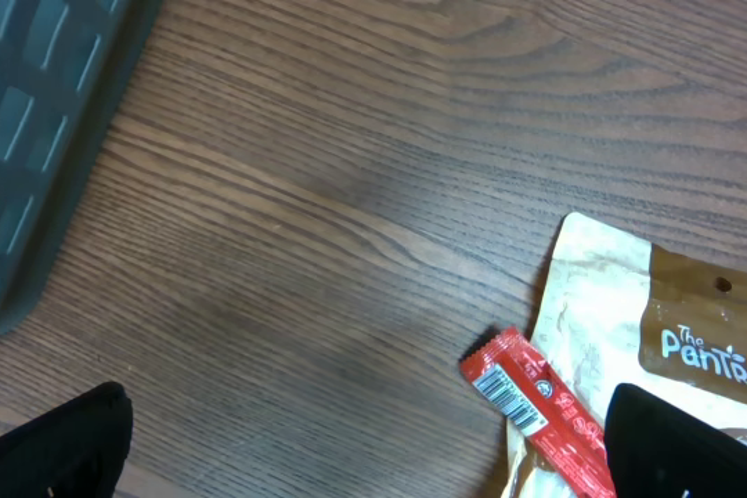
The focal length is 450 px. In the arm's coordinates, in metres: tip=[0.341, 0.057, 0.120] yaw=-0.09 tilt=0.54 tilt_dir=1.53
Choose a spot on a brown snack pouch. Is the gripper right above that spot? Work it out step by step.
Brown snack pouch: pixel (679, 325)
Where the gripper would land: (368, 339)
Offset right in the picture ≈ 0.141 m
Offset up in the picture ≈ 0.009 m
Picture right, in the arm's axes = (cos(yaw), sin(yaw)) = (cos(-0.09), sin(-0.09)) = (0.996, -0.090)
Picture up, in the arm's axes = (-sin(yaw), cos(yaw)) = (0.090, 0.996)
Move = offset right × picture right + offset up × picture up = 0.141 × (0.996, -0.090) + 0.009 × (0.090, 0.996) = (0.141, -0.004) m
Target = tip + move = (0.341, 0.057) + (0.141, -0.004) = (0.482, 0.053) m
Length of the move = √(0.141² + (-0.004)²) = 0.141 m
Lined up (within 0.02 m)? 0.141 ≥ 0.02, so no
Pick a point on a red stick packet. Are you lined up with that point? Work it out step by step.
Red stick packet: pixel (506, 371)
Where the gripper would land: (368, 339)
Offset right in the picture ≈ 0.064 m
Offset up in the picture ≈ -0.012 m
Picture right, in the arm's axes = (cos(yaw), sin(yaw)) = (cos(-0.09), sin(-0.09)) = (0.996, -0.090)
Picture up, in the arm's axes = (-sin(yaw), cos(yaw)) = (0.090, 0.996)
Move = offset right × picture right + offset up × picture up = 0.064 × (0.996, -0.090) + (-0.012) × (0.090, 0.996) = (0.063, -0.018) m
Target = tip + move = (0.341, 0.057) + (0.063, -0.018) = (0.404, 0.039) m
Length of the move = √(0.063² + (-0.018)²) = 0.066 m
Lined up (within 0.02 m)? 0.066 ≥ 0.02, so no
